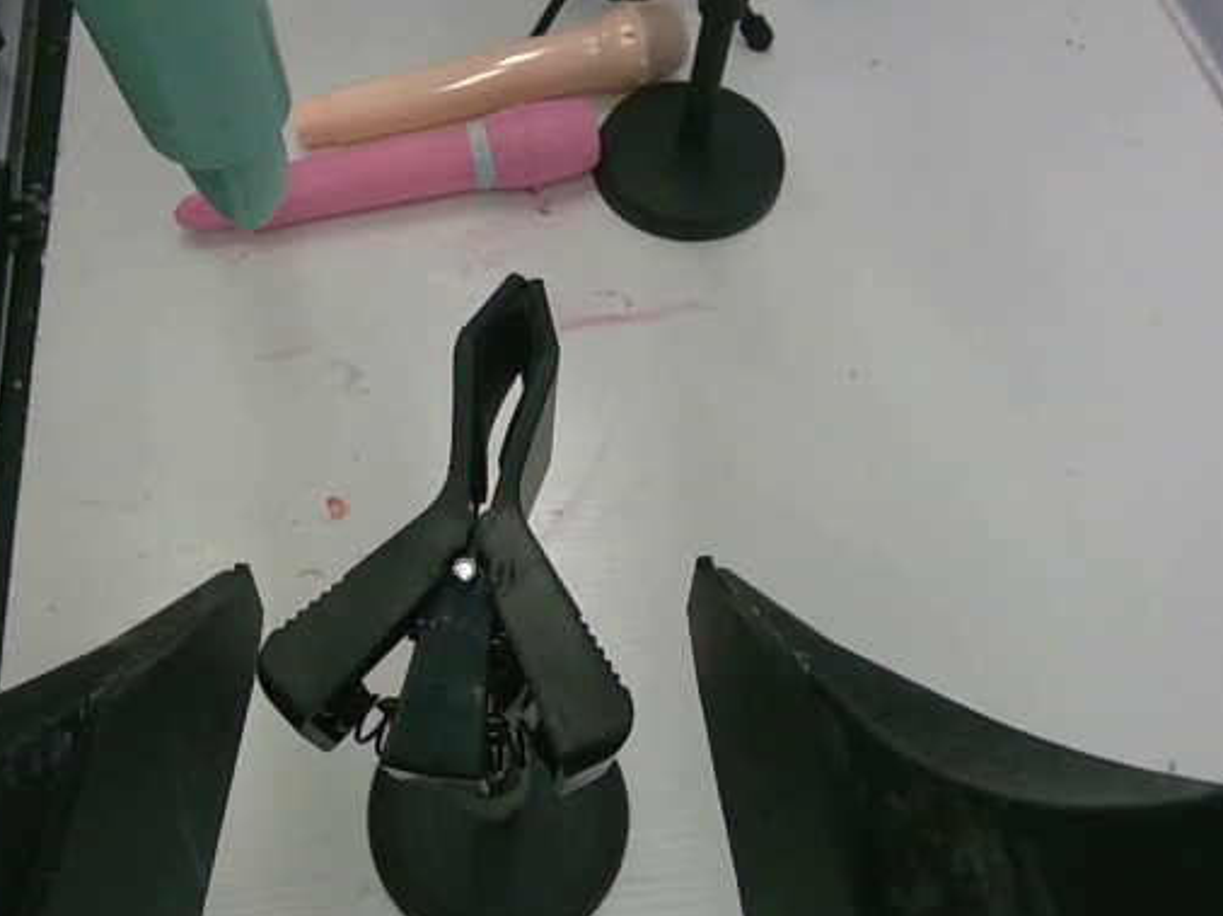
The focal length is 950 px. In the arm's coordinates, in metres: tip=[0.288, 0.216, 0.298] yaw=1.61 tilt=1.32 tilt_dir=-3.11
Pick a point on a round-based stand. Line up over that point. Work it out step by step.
Round-based stand: at (508, 885)
Spot straight below the gripper: (473, 592)
Error right in the picture ≈ 0.007 m
Error up in the picture ≈ -0.033 m
Picture right, in the arm's axes = (cos(yaw), sin(yaw)) = (cos(1.61), sin(1.61)) = (-0.039, 0.999)
Picture up, in the arm's axes = (-sin(yaw), cos(yaw)) = (-0.999, -0.039)
Move = error right × picture right + error up × picture up = 0.007 × (-0.039, 0.999) + (-0.033) × (-0.999, -0.039) = (0.033, 0.008) m
Goal = tip + move = (0.288, 0.216) + (0.033, 0.008) = (0.321, 0.224) m
Length of the move = √(0.033² + 0.008²) = 0.034 m
Lined up before moving (within 0.02 m)? 0.034 ≥ 0.02, so no
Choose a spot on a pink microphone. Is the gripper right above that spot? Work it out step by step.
Pink microphone: at (530, 146)
Spot straight below the gripper: (473, 592)
Error right in the picture ≈ 0.023 m
Error up in the picture ≈ 0.335 m
Picture right, in the arm's axes = (cos(yaw), sin(yaw)) = (cos(1.61), sin(1.61)) = (-0.039, 0.999)
Picture up, in the arm's axes = (-sin(yaw), cos(yaw)) = (-0.999, -0.039)
Move = error right × picture right + error up × picture up = 0.023 × (-0.039, 0.999) + 0.335 × (-0.999, -0.039) = (-0.336, 0.010) m
Goal = tip + move = (0.288, 0.216) + (-0.336, 0.010) = (-0.048, 0.226) m
Length of the move = √((-0.336)² + 0.010²) = 0.336 m
Lined up (within 0.02 m)? 0.336 ≥ 0.02, so no
